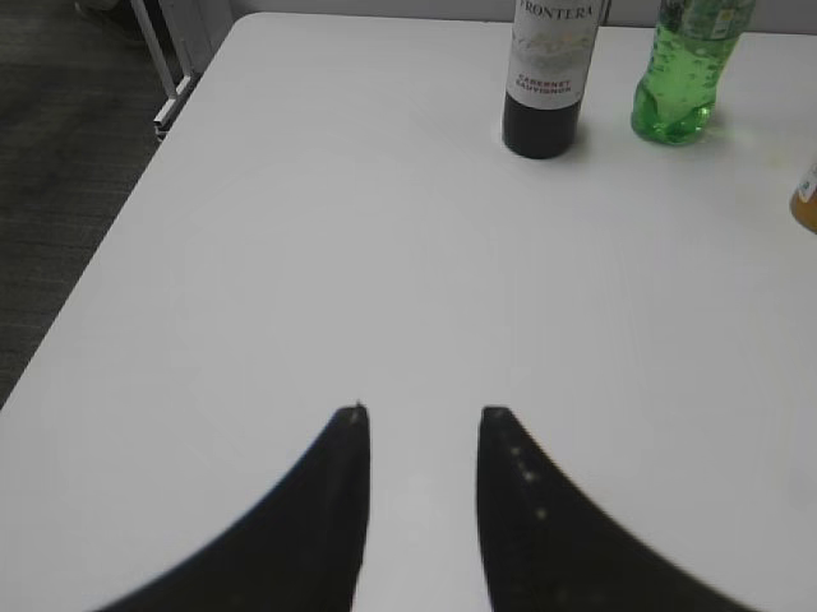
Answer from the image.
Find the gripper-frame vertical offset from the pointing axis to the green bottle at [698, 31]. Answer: Up by 87 mm.
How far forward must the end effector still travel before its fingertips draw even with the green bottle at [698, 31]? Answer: 390 mm.
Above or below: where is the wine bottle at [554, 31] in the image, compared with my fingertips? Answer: Above.
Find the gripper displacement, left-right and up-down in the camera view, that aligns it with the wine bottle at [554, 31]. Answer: Right by 92 mm; up by 86 mm.
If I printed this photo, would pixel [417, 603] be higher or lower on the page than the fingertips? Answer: Lower.
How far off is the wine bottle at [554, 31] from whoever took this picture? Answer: 423 mm.
